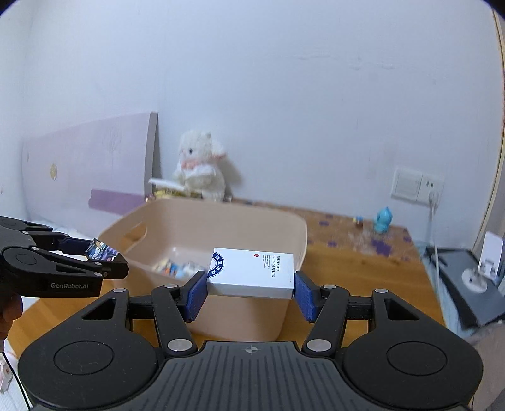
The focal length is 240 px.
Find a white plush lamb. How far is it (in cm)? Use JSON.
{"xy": [197, 171], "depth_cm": 62.9}
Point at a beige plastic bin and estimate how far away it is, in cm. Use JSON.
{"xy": [183, 230], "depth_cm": 46.7}
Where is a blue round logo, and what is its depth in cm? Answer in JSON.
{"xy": [216, 263], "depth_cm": 14.6}
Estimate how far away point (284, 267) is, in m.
0.14
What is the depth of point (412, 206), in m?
0.59
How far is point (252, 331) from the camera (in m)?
0.26
